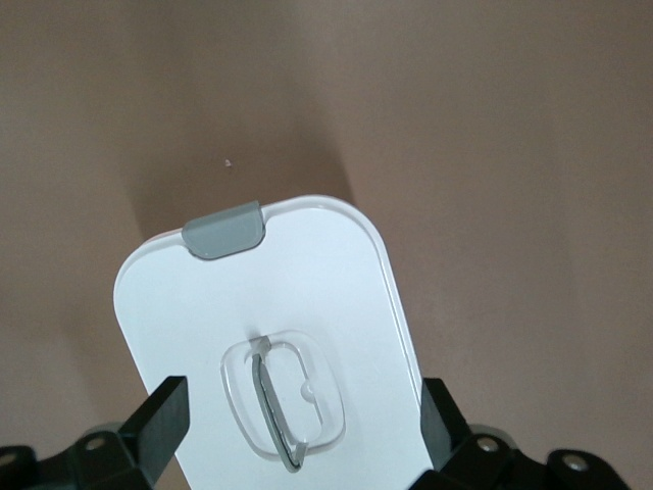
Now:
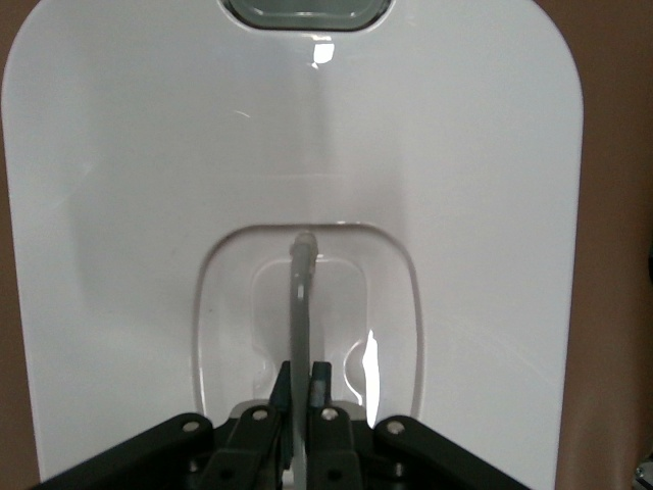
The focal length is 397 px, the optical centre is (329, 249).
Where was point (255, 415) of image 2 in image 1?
on the gripper
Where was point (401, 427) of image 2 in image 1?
on the gripper
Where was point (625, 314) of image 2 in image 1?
out of view
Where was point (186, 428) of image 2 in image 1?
on the gripper
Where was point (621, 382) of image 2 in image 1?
out of view
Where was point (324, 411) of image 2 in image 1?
on the gripper
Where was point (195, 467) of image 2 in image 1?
on the gripper
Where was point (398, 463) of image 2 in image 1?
on the gripper
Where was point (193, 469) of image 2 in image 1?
on the gripper
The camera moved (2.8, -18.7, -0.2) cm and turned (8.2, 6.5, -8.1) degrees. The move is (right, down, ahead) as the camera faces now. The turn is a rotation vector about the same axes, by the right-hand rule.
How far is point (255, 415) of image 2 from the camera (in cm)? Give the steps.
Match in image 1: it moves with the camera, so can't triangulate
Depth ≈ 11.8 cm
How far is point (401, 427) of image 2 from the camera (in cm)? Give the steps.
Match in image 1: it moves with the camera, so can't triangulate
Depth ≈ 11.0 cm
